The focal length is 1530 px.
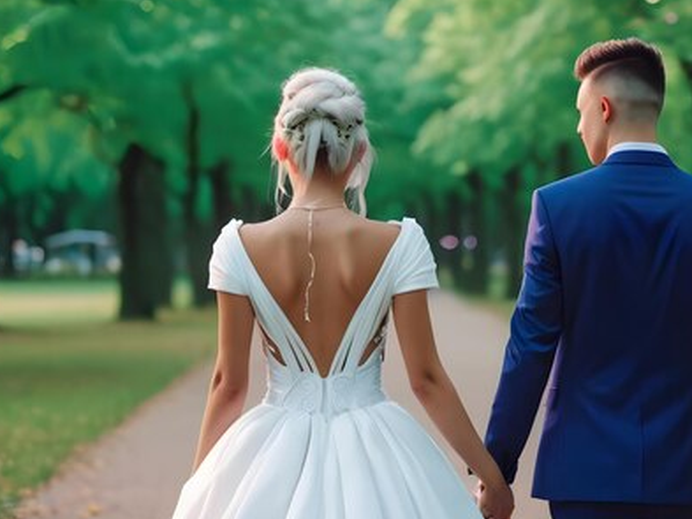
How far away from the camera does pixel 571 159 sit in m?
34.4

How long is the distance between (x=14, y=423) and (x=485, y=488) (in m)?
9.76

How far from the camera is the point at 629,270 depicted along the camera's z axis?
3.93 metres

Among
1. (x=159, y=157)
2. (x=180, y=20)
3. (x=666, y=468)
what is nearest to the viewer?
(x=666, y=468)

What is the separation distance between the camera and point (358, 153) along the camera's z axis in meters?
4.18

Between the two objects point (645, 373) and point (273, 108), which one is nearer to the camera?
point (645, 373)

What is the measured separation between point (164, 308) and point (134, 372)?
19656 millimetres

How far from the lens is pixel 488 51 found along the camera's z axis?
2786 cm

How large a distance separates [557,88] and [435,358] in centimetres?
2206

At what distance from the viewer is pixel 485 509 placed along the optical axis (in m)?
4.26

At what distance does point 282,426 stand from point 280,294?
15.2 inches

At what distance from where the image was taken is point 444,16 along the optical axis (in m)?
32.3

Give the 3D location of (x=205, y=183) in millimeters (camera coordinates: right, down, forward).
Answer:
(-5563, -2991, 60502)

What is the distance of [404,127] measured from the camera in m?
46.2

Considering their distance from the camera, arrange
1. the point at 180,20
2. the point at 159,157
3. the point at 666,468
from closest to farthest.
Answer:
the point at 666,468 < the point at 180,20 < the point at 159,157

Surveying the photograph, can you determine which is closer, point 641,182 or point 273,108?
point 641,182

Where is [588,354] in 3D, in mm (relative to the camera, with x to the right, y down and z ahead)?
(633, 248, 3962)

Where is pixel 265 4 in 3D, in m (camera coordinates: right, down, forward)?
(-1.45, -4.59, 27.50)

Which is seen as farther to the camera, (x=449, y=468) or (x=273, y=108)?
(x=273, y=108)

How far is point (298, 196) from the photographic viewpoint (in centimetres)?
418

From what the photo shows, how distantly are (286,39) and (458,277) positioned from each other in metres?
26.3

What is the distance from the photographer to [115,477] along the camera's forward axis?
10.4m

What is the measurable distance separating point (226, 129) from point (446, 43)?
224 inches
